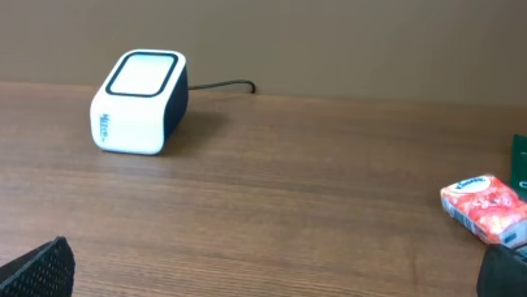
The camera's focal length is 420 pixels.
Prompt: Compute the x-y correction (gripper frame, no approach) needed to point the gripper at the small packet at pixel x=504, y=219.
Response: right by 18.3 centimeters; down by 15.1 centimeters

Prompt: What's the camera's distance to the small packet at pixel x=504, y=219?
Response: 33.8 centimeters

